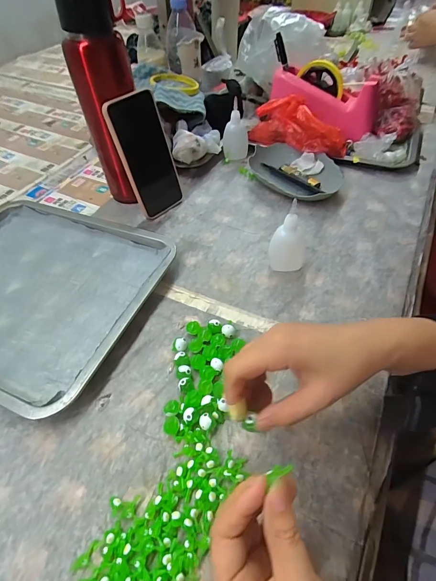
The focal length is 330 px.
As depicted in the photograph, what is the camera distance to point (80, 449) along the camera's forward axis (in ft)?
0.980

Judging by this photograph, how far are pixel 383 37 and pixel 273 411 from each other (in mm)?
1284

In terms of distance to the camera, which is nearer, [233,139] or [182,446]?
[182,446]

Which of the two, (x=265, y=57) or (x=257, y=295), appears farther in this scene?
(x=265, y=57)

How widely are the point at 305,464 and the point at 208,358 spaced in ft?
0.429

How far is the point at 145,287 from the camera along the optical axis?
39.4 cm

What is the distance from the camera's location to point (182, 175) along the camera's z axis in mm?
573

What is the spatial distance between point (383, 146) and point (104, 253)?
48.7 centimetres

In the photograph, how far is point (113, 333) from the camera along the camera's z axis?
35.4cm

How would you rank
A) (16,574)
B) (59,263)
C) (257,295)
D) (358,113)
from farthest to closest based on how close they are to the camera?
(358,113) → (59,263) → (257,295) → (16,574)

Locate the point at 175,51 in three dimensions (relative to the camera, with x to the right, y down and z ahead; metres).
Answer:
(-0.085, -0.479, 0.658)

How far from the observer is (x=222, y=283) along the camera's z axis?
0.421m

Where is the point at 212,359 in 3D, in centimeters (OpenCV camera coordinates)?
(-0.6, 7.1, 33.8)

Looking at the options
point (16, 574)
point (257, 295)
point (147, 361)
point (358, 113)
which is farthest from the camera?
point (358, 113)

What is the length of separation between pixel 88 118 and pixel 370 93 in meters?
0.462

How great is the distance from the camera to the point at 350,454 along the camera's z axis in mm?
284

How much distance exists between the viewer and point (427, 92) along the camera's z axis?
757 millimetres

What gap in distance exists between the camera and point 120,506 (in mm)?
265

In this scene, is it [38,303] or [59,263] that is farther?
[59,263]

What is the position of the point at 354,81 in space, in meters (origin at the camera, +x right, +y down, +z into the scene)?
(0.238, -0.366, 0.574)

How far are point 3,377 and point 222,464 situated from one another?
24.3cm

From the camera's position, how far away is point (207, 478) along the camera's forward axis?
271mm

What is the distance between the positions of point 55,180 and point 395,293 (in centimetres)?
58.2
